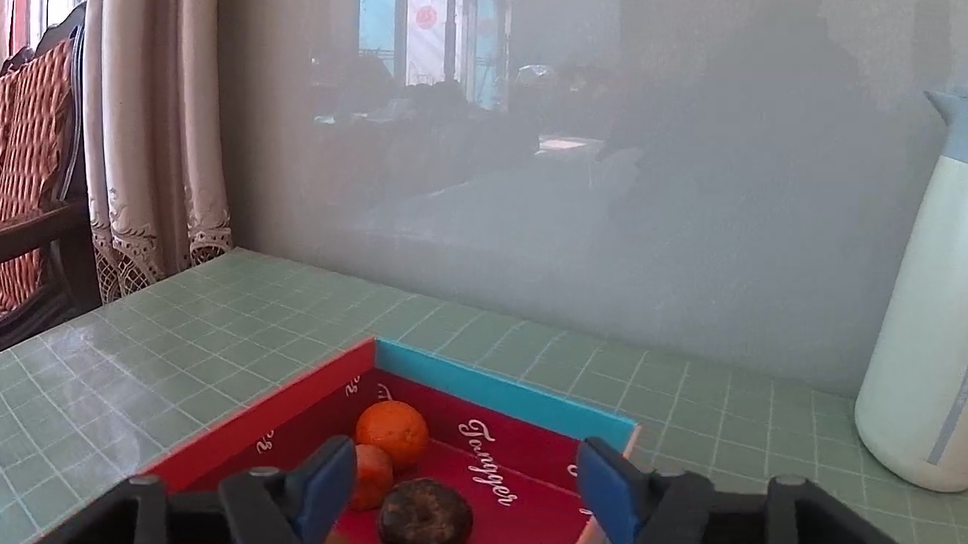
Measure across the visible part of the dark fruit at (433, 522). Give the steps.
Real span ≈ 4.0 cm
Edges: (379, 515), (472, 527)
Span in the image = √((472 − 379)² + (527 − 515)²) = 94 px
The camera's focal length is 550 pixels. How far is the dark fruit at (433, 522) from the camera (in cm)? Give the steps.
Depth = focal length × real span ÷ span in the image = 550 × 4.0 ÷ 94 = 23.4 cm
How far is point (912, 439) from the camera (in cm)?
25.1
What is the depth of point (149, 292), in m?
0.484
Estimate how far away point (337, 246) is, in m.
0.577
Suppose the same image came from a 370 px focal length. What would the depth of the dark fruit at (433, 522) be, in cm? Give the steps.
Depth = focal length × real span ÷ span in the image = 370 × 4.0 ÷ 94 = 15.7 cm
